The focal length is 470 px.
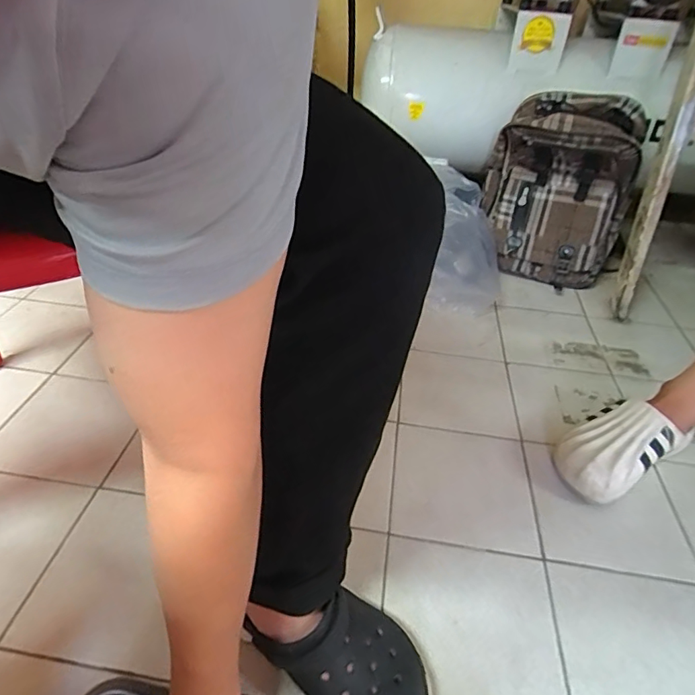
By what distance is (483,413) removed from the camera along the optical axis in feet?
2.556

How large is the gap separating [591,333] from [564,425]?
0.927 feet

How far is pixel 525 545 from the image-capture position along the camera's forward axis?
60.7cm

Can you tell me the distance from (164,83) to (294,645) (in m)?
0.459

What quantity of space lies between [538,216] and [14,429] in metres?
1.060

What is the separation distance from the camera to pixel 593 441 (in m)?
0.671

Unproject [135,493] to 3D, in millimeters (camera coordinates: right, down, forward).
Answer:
(-290, 200, 648)

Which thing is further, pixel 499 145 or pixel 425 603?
pixel 499 145

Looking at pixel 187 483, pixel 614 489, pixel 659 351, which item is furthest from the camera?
pixel 659 351

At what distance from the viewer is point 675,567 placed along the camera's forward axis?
1.882ft

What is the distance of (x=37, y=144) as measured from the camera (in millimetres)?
157

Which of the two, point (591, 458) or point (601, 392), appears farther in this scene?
point (601, 392)

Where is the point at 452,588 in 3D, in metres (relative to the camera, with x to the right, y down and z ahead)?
(0.125, 0.287, 0.566)

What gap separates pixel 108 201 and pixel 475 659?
21.96 inches

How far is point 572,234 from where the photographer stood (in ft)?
3.365

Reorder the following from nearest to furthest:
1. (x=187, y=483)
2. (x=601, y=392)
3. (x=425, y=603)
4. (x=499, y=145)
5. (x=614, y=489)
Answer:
(x=187, y=483)
(x=425, y=603)
(x=614, y=489)
(x=601, y=392)
(x=499, y=145)

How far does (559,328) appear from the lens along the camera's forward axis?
0.984 m

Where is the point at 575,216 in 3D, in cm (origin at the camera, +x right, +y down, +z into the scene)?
(48.9, -28.1, 101.6)

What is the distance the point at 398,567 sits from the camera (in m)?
0.582

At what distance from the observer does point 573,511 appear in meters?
0.640

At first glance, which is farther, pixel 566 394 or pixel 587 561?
pixel 566 394

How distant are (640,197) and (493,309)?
1.124ft

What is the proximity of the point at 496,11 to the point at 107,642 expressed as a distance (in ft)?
4.483
